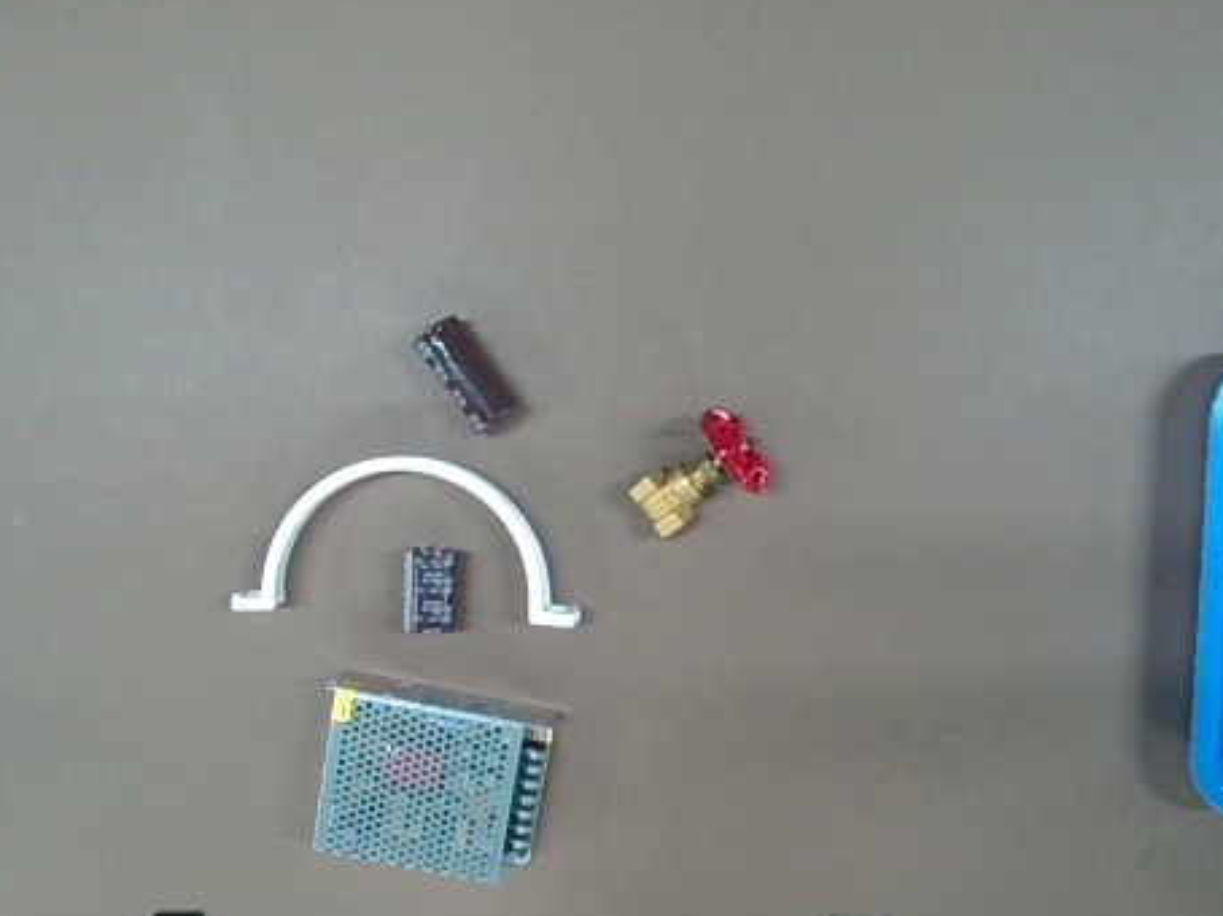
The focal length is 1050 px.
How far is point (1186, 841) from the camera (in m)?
0.620
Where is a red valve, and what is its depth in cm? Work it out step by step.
Position in the image: (744, 462)
Edge pixels: (709, 409), (760, 488)
Apparent size = sqrt((760 - 709)^2 + (488 - 409)^2) = 94 px
Real size: about 5.0 cm
Distance from the camera = focal length * real size / apparent size = 1050 * 5.0 / 94 = 55.9 cm
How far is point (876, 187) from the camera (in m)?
0.571
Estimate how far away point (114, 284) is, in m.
0.594
